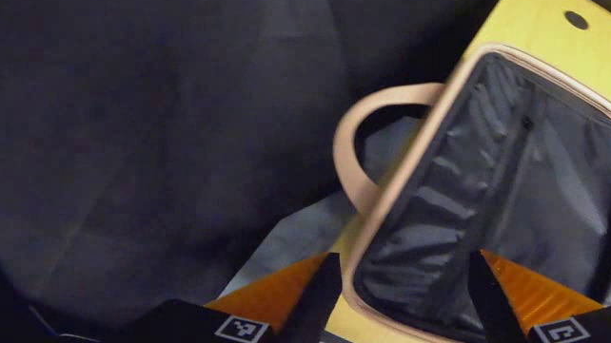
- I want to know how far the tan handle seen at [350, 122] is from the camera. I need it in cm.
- 26.4 centimeters.
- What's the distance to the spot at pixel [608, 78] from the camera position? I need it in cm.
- 27.2 centimeters.
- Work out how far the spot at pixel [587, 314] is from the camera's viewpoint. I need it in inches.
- 2.1 inches.
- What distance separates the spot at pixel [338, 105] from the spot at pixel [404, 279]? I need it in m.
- 0.487 meters.
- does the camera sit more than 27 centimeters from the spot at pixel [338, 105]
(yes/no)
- Yes.
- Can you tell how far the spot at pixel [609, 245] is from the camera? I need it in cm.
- 18.0 centimeters.
